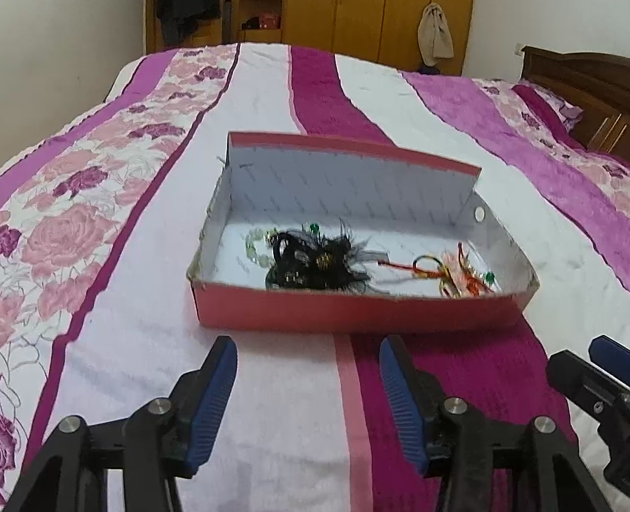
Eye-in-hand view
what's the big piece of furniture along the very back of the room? a wooden wardrobe
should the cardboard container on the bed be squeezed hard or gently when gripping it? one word gently
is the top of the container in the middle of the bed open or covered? open
the red box @ (356, 311) further from lens than the striped bedspread @ (259, 428)
Yes or no? yes
